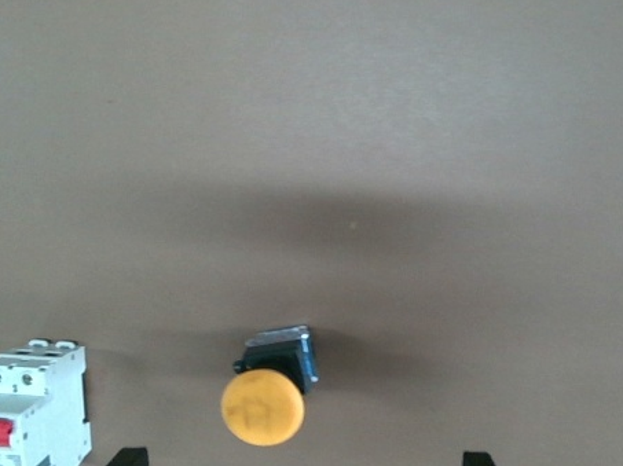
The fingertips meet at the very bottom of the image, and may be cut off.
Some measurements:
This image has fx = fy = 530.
Is the gripper lined up with the yellow button located at (261,403) to within 15 millimetres? Reply YES or NO.
NO
Forward gap along the tool axis between gripper tips and the yellow button located at (261,403) in millimeters? Just the number.
84
